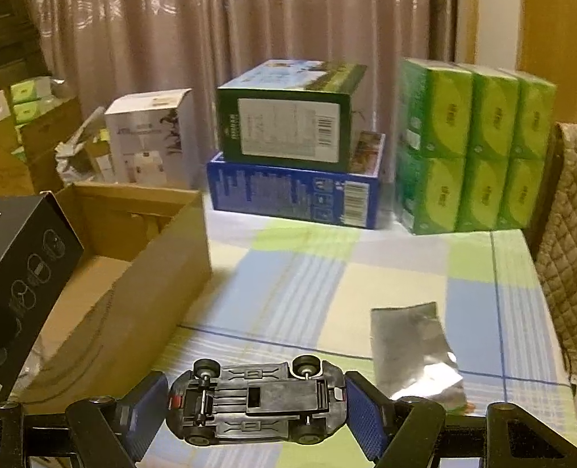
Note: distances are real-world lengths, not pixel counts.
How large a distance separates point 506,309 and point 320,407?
48.1 centimetres

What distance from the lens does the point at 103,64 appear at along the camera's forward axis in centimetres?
169.9

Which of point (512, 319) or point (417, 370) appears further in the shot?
point (512, 319)

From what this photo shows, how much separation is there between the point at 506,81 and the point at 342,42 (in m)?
1.073

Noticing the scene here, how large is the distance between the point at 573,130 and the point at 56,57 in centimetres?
209.4

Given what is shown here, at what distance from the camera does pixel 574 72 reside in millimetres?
607

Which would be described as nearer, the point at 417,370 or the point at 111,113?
the point at 417,370

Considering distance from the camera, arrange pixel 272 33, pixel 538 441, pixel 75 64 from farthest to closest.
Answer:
pixel 75 64 → pixel 272 33 → pixel 538 441

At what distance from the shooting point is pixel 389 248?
2.066ft

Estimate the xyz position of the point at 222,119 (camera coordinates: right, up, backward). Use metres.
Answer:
(-0.100, 0.180, -0.640)

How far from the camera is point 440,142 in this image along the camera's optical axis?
58.9 centimetres

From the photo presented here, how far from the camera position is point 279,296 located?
1.774ft

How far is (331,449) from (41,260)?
0.299 meters

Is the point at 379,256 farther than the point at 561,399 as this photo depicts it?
Yes

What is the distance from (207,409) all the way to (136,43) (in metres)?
1.865

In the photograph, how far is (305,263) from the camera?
59.9cm

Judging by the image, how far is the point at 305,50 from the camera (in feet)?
5.014

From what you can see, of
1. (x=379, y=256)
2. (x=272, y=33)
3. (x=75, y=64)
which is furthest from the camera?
(x=75, y=64)

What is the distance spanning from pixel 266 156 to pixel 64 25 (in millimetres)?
1682

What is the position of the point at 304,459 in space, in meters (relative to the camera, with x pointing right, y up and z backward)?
(0.017, -0.201, -0.343)

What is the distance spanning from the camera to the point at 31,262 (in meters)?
0.175

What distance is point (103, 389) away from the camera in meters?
0.346

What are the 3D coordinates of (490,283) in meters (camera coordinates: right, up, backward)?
(0.290, -0.064, -0.557)
